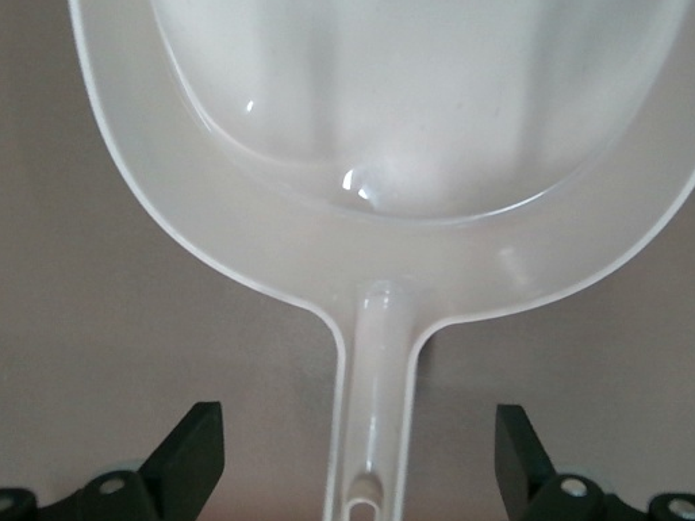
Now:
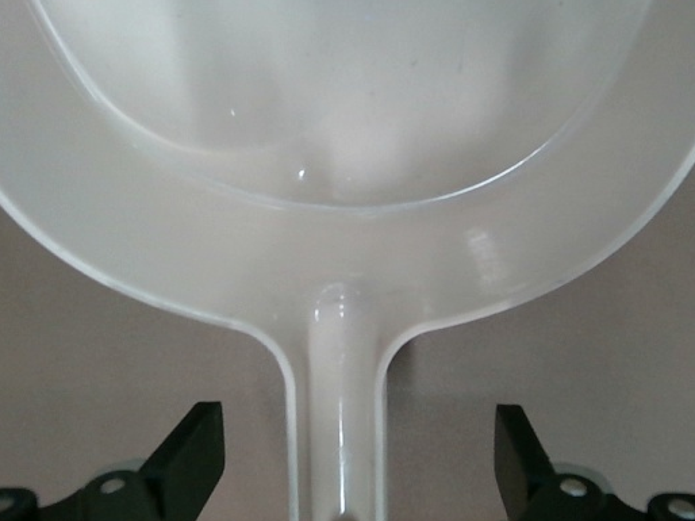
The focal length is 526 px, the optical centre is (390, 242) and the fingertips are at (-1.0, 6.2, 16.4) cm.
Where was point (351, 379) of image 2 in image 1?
[387, 357]
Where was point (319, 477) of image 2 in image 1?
[352, 438]
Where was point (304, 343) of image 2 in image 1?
[353, 325]
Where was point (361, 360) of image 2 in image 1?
[398, 343]
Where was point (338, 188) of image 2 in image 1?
[386, 202]
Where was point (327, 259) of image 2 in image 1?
[374, 260]
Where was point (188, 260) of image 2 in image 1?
[265, 251]
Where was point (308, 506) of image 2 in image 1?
[341, 461]
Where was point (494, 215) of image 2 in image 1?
[515, 237]
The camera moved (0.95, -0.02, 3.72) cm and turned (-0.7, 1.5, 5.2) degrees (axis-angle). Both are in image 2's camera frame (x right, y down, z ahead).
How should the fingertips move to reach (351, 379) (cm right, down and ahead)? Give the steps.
In image 1: (387, 357)
Lens distortion: small
With the camera's turn undone = (387, 357) rotated by (0.7, -1.5, -5.2) degrees = (383, 351)
Disparity in x = 383 - 351 = 32 px
Pixels from centre = 383 - 390 = -7 px
Depth = (focal length * move right - pixels from centre * move ahead) / disparity = (526 * 0.95 - (-7) * 3.72) / 32 = (499.7 - (-26.04)) / 32 = 525.74 / 32 = 16.4 cm
Right of the camera = (x - centre x) * depth / focal length = (351 - 390) * 16.4 / 526 = -1.2 cm
Down from the camera = (y - centre y) * depth / focal length = (379 - 242) * 16.4 / 526 = 4.3 cm
From the fingertips = (right, down, depth) - fingertips = (-1.2, 4.3, 16.4) - (-1.0, 6.2, 16.4) = (-0.2, -1.9, 0.0) cm
If I closed now, would that point be between the fingertips? no
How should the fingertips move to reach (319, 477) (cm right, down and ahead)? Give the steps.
In image 1: (352, 438)
Lens distortion: small
With the camera's turn undone = (352, 438) rotated by (0.7, -1.5, -5.2) degrees = (356, 434)
Disparity in y = 434 - 477 = -43 px
Pixels from centre = 434 - 242 = 192 px
Depth = (focal length * move down - pixels from centre * move ahead) / disparity = (526 * (-0.02) - 192 * 3.72) / (-43) = (-10.52 - 714.24) / (-43) = -724.76 / (-43) = 16.9 cm
Right of the camera = (x - centre x) * depth / focal length = (319 - 390) * 16.9 / 526 = -2.3 cm
Down from the camera = (y - centre y) * depth / focal length = (477 - 242) * 16.9 / 526 = 7.6 cm
From the fingertips = (right, down, depth) - fingertips = (-2.3, 7.6, 16.9) - (-1.0, 6.2, 16.4) = (-1.3, 1.4, 0.5) cm
If I closed now, would that point be between the fingertips? maybe
